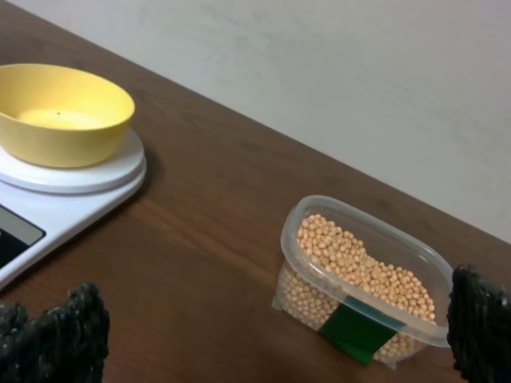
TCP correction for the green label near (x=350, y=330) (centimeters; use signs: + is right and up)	+6.3, -13.9
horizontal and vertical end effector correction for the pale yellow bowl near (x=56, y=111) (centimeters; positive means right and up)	-21.0, +0.1
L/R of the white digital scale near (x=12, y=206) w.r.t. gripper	left
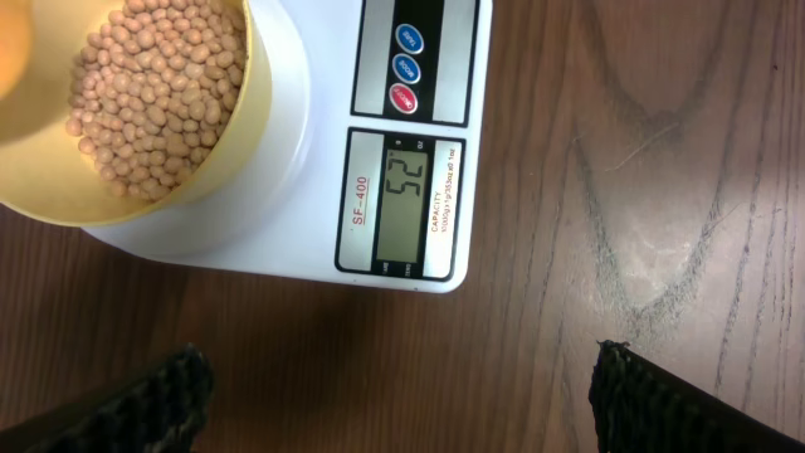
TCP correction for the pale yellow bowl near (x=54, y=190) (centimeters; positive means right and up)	-13.5, +1.6
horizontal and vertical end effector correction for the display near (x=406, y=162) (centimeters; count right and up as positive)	+0.1, +1.3
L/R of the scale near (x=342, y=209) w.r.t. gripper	left
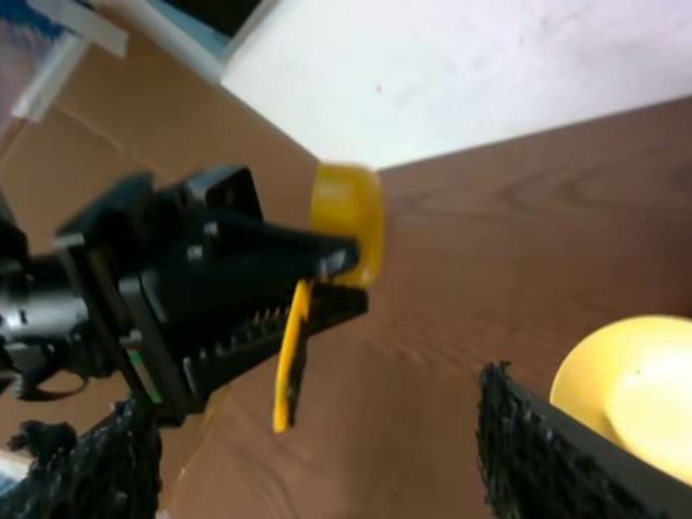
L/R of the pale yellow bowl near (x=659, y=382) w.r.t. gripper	right
